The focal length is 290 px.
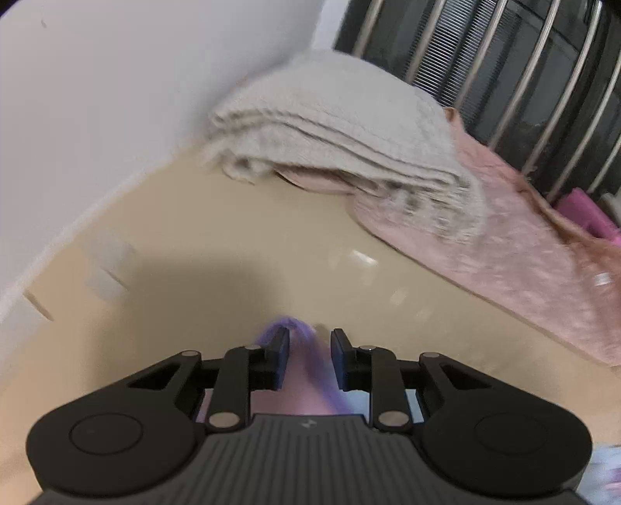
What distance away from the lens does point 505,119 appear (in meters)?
0.546

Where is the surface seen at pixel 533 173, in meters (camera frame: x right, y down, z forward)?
(0.690, -0.287, 0.668)

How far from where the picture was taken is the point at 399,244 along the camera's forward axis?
0.277m

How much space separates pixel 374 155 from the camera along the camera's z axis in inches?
11.11

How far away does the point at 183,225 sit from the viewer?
223 mm

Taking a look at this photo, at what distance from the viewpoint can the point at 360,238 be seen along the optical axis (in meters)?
0.274

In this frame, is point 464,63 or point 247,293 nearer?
point 247,293

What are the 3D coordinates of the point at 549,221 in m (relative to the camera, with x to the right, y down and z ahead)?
(0.590, -0.112, 0.531)

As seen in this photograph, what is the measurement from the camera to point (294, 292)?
8.17 inches

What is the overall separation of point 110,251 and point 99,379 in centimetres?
10.0

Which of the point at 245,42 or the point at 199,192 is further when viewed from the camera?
the point at 245,42

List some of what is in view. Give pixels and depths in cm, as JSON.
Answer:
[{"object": "white wall", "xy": [97, 97], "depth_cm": 14.6}, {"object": "folded grey blanket", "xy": [330, 128], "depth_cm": 27.5}, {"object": "beige table", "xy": [186, 249], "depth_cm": 20.5}, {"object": "pink quilt", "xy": [516, 249], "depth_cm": 36.7}]

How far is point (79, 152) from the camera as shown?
156 millimetres

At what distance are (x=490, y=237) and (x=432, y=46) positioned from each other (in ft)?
1.681

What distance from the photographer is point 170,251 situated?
200 mm

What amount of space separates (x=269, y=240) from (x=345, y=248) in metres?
0.067

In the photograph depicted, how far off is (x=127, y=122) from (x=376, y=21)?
23.99 inches

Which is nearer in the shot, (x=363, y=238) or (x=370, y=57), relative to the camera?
(x=363, y=238)
